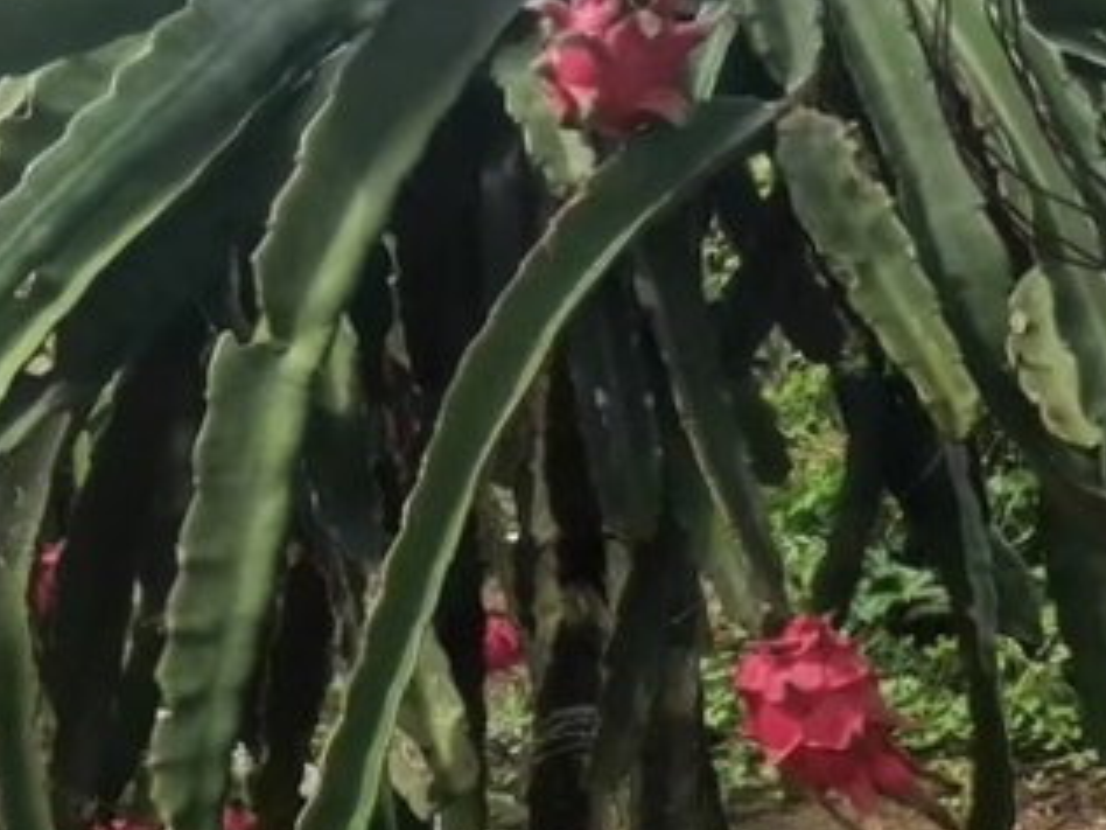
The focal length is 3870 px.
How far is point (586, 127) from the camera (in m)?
2.32
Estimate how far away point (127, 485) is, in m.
2.51
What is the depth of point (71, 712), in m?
2.52
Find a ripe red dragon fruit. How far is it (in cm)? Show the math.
Pixel: (827, 719)
Edge pixels: (764, 642), (922, 810)
Size in the image = sqrt((922 - 764)**2 + (810 - 642)**2) = 231 px
True size ~ 13.5 cm
Depth = focal length * true size / size in the image = 3870 * 13.5 / 231 = 226.2 cm
